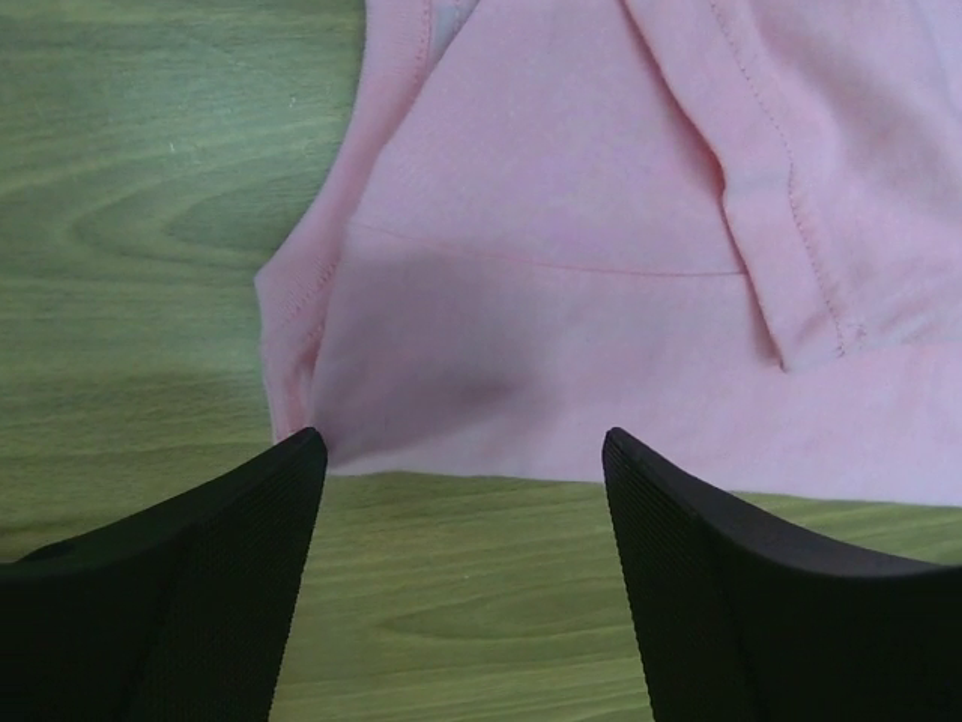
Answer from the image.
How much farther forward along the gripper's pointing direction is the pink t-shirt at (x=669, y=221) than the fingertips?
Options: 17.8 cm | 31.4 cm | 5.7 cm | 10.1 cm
5.7 cm
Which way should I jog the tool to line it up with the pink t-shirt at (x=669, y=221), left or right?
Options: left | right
right
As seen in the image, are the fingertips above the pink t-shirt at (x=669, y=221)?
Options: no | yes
no
